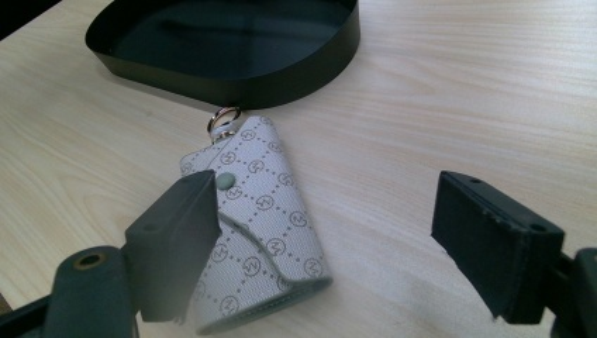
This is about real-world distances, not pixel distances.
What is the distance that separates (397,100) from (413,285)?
116 millimetres

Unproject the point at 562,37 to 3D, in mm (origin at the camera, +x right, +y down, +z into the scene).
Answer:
(171, -85, 197)

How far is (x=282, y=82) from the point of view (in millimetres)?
208

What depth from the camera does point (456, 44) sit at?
0.217m

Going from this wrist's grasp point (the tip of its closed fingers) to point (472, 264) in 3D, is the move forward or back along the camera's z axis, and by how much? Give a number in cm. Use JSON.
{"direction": "back", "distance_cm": 3.3}

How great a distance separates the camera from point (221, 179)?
159 mm

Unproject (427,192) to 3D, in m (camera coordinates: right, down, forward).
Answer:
(0.068, 0.012, 0.160)

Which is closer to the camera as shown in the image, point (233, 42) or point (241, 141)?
point (241, 141)

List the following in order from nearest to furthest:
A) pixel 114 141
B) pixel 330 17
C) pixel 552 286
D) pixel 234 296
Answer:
pixel 552 286 → pixel 234 296 → pixel 114 141 → pixel 330 17

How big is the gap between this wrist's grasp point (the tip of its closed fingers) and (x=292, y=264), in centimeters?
3.8

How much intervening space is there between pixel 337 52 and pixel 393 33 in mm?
60

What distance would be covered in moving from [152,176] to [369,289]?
161mm

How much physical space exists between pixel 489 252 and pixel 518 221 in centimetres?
1.1

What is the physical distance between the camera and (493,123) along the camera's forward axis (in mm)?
174

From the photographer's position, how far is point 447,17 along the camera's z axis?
0.776 ft

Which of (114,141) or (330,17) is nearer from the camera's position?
(114,141)

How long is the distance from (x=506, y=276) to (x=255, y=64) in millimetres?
235

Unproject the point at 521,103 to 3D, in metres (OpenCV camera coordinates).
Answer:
(0.130, -0.038, 0.177)

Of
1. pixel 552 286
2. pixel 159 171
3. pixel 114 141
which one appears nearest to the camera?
pixel 552 286

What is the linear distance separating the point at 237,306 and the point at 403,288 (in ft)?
0.242

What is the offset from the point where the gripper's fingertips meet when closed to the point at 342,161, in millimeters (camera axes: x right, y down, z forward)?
(18, -11, 71)

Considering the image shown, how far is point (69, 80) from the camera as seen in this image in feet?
1.070

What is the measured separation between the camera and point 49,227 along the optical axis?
8.23 inches

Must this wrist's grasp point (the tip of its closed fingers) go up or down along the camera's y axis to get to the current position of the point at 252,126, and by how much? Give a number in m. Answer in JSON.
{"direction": "up", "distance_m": 0.032}

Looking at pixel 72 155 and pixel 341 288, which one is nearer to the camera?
pixel 341 288

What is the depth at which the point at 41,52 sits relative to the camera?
1.275ft

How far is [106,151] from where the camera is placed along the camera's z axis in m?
0.243
